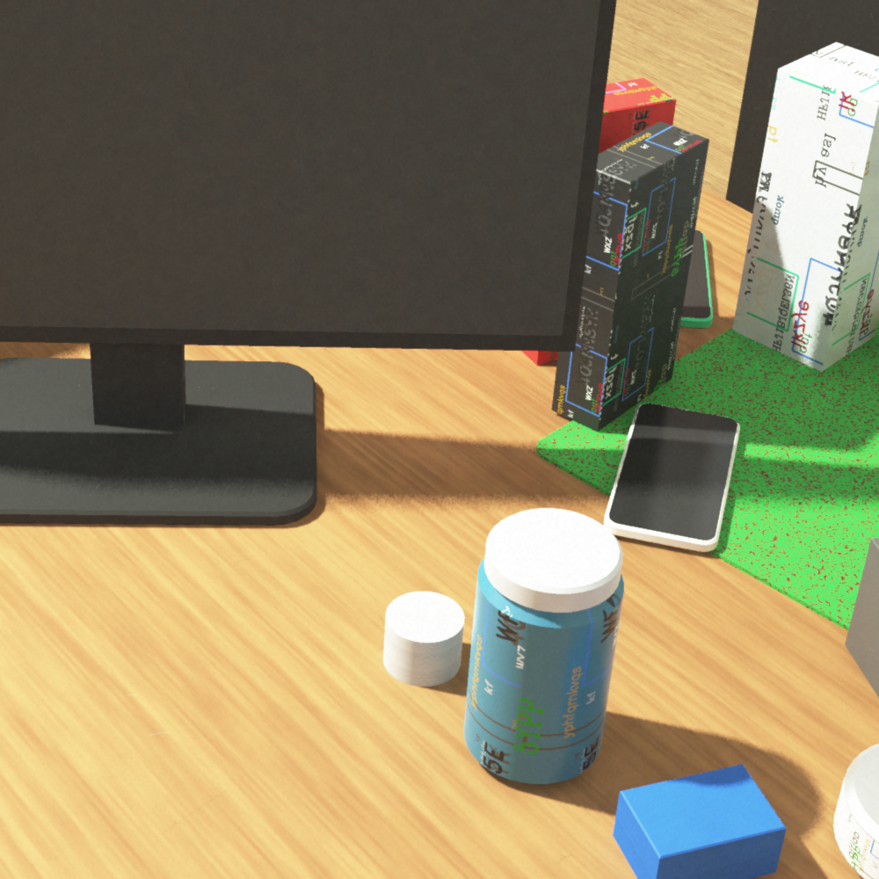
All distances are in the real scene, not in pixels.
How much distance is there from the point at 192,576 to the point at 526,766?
0.240m

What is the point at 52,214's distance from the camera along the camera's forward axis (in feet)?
3.327

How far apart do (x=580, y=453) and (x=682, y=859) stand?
0.360m

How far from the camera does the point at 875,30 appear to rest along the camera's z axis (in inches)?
101.75

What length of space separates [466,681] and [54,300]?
1.093 ft

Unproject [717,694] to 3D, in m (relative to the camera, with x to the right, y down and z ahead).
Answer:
(0.148, 0.136, 0.951)

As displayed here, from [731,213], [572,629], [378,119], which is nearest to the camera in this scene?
[572,629]

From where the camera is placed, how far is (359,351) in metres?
1.217

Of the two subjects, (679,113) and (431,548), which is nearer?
(431,548)

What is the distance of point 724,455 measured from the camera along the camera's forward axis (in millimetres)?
1119

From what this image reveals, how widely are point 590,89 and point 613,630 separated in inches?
12.61

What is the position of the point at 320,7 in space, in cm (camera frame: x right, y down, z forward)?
(-6.4, -23.1, 95.5)

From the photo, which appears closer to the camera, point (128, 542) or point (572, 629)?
point (572, 629)

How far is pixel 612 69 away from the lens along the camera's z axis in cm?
342.4

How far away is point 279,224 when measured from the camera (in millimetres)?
1027

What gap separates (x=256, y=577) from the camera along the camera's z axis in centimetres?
100.9

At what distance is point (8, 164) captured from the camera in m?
0.995
